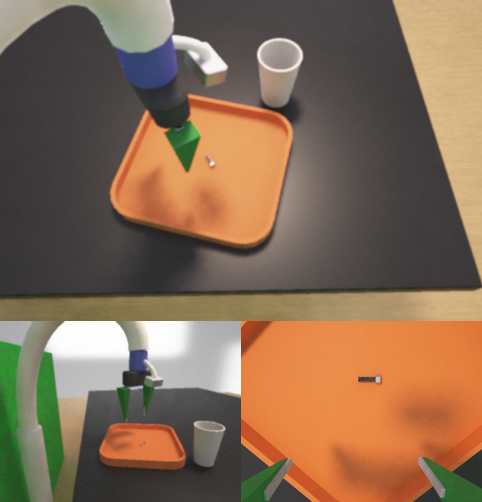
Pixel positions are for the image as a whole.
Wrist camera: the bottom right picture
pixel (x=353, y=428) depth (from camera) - 8 in
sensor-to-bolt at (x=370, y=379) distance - 7 in
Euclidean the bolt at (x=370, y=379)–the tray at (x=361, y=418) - 2 in
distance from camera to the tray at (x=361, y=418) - 8 in
